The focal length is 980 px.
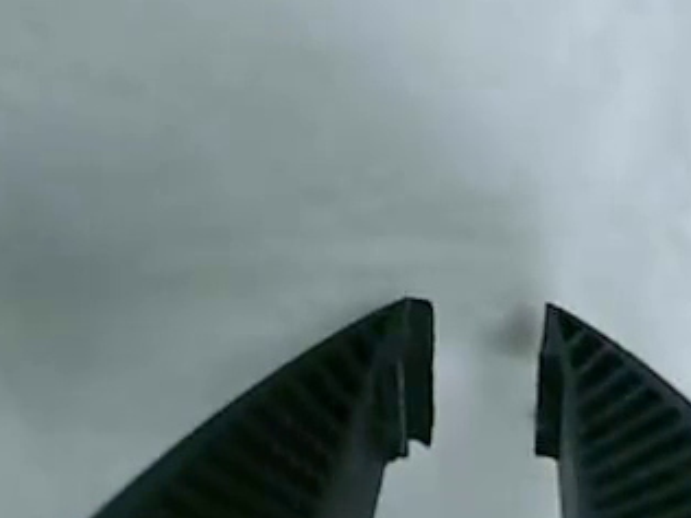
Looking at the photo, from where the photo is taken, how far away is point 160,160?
0.130 meters

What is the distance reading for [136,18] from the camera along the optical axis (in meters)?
0.123

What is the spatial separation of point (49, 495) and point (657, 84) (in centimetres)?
10.3

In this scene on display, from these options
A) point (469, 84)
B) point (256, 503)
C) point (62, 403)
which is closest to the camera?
point (256, 503)

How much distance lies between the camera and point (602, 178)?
4.73 inches

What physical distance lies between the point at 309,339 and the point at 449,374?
0.77 inches

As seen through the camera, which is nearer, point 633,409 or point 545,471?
point 633,409

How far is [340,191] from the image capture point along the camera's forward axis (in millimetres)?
127

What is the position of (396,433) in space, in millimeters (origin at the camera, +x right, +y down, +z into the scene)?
(6, 21, 122)

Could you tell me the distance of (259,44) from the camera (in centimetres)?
12.2

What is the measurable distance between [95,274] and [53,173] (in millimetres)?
14

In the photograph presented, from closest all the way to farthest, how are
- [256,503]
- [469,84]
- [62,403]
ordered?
1. [256,503]
2. [469,84]
3. [62,403]

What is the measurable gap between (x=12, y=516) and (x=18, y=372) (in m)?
0.024

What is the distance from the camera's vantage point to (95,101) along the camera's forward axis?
128 millimetres

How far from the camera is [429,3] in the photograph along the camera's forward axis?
0.382 ft

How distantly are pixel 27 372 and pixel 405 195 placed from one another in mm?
58

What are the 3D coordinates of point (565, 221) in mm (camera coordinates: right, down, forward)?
(28, -5, 123)

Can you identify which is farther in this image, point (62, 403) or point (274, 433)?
point (62, 403)

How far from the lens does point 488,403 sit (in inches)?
5.31

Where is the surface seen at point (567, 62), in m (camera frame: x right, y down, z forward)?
(0.027, -0.024, 0.116)

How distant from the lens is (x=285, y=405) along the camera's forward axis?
11.2 centimetres

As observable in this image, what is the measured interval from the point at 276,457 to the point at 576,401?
0.033 meters

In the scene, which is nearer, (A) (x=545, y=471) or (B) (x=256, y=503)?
(B) (x=256, y=503)
